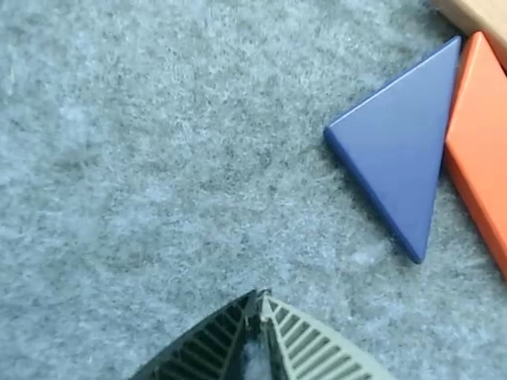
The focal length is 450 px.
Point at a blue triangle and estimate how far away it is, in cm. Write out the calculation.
Position in the image: (400, 157)
Endpoints: (324, 129), (443, 150)
Size in the image = sqrt((443 - 324)**2 + (150 - 129)**2) = 121 px
Real size ~ 3.4 cm
Depth = focal length * real size / size in the image = 450 * 3.4 / 121 = 12.6 cm
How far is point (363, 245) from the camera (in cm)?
13.2
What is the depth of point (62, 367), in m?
0.128
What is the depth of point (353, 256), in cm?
13.2
